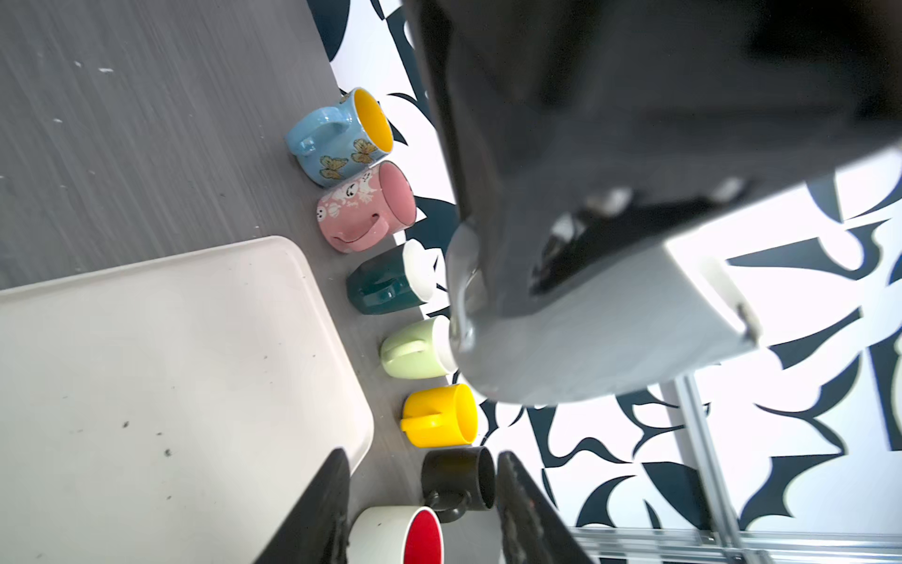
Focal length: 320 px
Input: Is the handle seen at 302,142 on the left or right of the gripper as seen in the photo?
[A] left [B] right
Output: [A]
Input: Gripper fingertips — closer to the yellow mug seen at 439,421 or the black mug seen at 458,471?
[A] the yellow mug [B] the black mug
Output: [A]
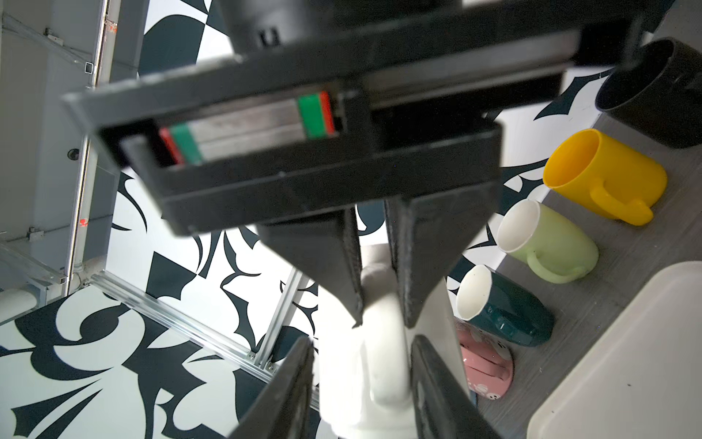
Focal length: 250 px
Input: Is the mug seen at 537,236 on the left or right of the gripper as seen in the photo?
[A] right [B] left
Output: [A]
